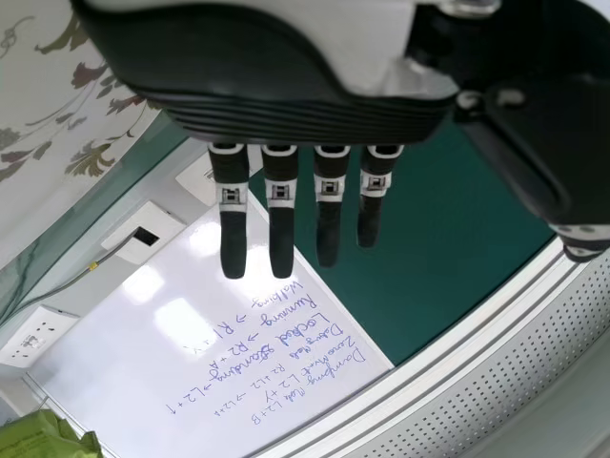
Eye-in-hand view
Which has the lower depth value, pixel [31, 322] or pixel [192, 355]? pixel [31, 322]
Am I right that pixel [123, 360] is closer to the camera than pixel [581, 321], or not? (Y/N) Y
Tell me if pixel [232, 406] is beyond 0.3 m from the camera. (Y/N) Y
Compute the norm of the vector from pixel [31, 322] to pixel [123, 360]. 0.195 m
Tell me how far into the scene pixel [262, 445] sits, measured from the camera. 0.686 m
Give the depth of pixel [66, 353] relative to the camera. 0.606 m
